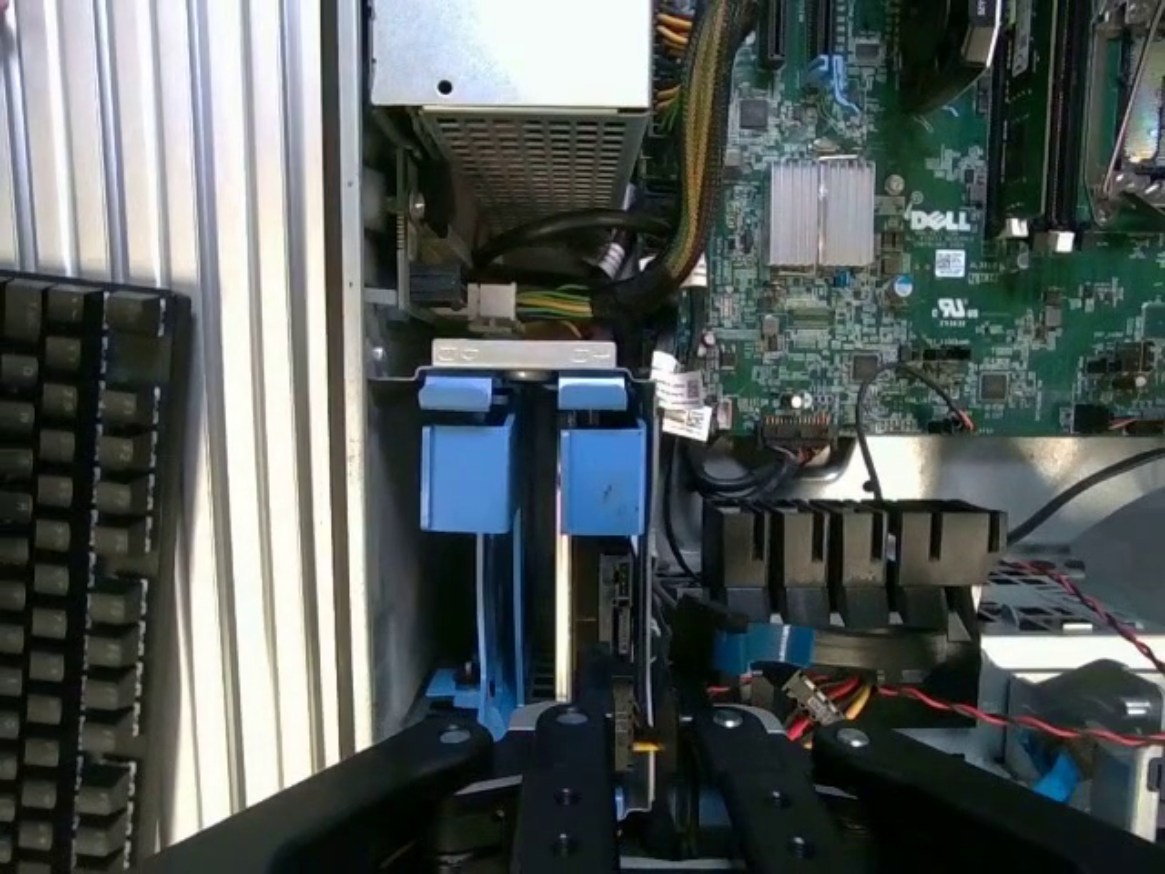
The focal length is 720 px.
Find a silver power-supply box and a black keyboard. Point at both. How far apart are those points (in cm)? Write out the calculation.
Silver power-supply box: pixel (528, 91), depth ≈ 15.9 cm
Black keyboard: pixel (91, 354), depth ≈ 29.7 cm
Offset across the image ≈ 19.8 cm
Depth offset = 29.7 - 15.9 = 13.8 cm
Distance = √(offset across the image² + depth offset²) = √(19.8² + 13.8²) = 24.1 cm
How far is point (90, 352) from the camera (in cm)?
29.7
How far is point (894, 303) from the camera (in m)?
0.31
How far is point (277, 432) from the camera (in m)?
0.34
